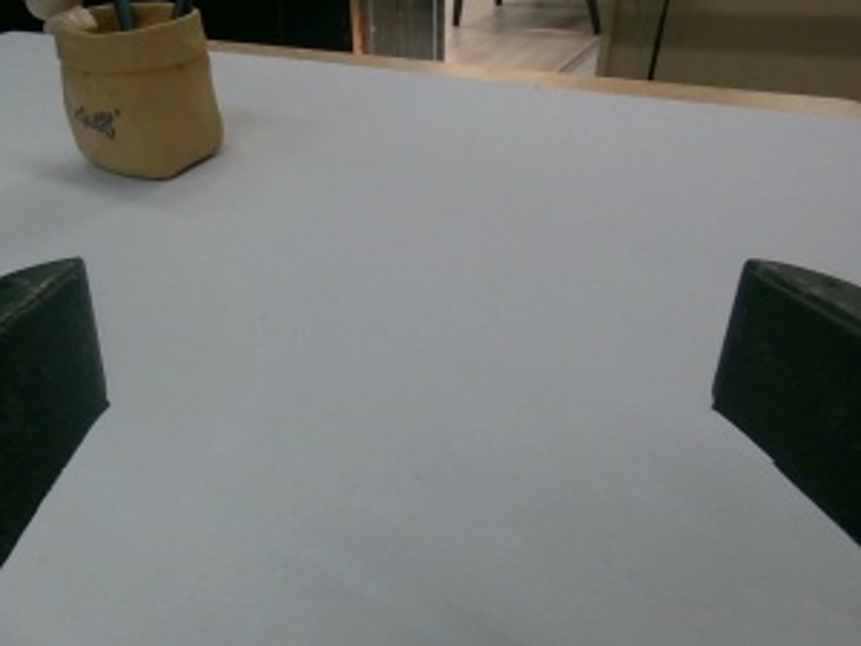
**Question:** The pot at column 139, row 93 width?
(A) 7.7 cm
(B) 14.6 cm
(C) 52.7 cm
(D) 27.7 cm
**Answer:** (A) 7.7 cm

